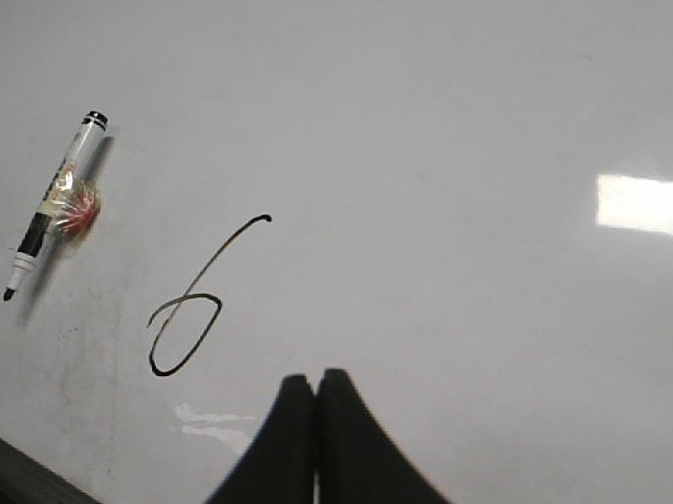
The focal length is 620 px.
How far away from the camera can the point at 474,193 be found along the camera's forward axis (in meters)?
0.297

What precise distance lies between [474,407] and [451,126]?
0.143 metres

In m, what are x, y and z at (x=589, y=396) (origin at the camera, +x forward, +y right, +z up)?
(0.239, 0.095, -0.055)

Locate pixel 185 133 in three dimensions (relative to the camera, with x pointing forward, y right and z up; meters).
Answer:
(0.423, -0.104, 0.081)

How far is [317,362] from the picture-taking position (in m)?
0.295

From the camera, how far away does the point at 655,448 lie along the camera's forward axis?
22.3cm

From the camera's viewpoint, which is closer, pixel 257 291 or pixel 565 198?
pixel 565 198

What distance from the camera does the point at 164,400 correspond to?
32.6 cm

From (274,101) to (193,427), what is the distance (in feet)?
0.678

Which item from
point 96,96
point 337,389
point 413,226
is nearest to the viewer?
point 337,389

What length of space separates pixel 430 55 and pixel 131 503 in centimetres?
28.4

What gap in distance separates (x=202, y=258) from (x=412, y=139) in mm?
137

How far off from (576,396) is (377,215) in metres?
0.126

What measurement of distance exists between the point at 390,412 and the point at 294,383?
17.3 cm

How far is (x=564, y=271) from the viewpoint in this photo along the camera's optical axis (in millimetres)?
263

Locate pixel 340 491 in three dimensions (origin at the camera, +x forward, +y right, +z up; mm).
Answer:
(77, 0, -30)

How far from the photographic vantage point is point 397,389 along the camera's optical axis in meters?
0.272

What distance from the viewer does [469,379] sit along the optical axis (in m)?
0.261

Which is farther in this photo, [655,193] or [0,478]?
[0,478]

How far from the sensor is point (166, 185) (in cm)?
40.4

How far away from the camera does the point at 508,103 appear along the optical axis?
0.310 metres

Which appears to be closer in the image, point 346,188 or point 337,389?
point 337,389

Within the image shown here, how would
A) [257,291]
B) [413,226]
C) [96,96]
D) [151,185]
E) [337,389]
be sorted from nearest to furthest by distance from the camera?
[337,389]
[413,226]
[257,291]
[151,185]
[96,96]
